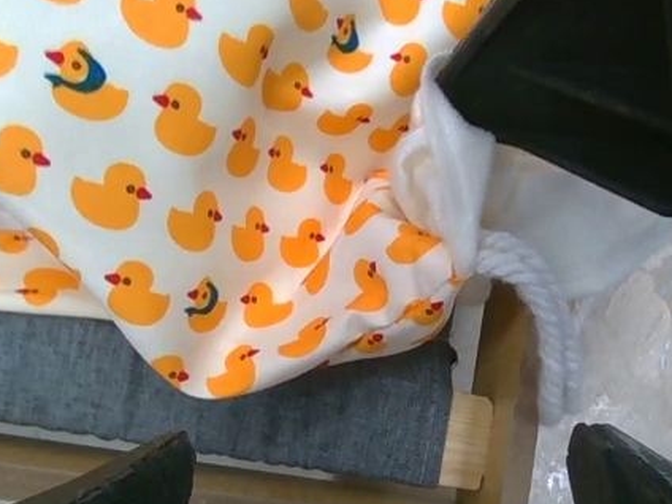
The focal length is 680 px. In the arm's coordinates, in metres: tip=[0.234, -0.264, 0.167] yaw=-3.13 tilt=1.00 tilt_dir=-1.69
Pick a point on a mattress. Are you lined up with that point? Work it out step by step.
Mattress: pixel (46, 373)
Going straight down, the gripper lands at: (354, 432)
Offset right in the image ~ -0.093 m
Offset up in the image ~ 0.016 m
Image right, in the arm's axes = (cos(yaw), sin(yaw)) = (cos(-3.13), sin(-3.13)) = (-1.000, -0.012)
Image up, in the arm's axes = (-sin(yaw), cos(yaw)) = (0.012, -1.000)
Move = offset right * image right + offset up * image up = -0.093 * (-1.000, -0.012) + 0.016 * (0.012, -1.000) = (0.093, -0.015) m
New position = tip + move = (0.234, -0.264) + (0.093, -0.015) = (0.327, -0.279) m
Length of the move = sqrt(0.093**2 + (-0.015)**2) = 0.094 m
Lined up (within 0.02 m)? 0.094 >= 0.02, so no
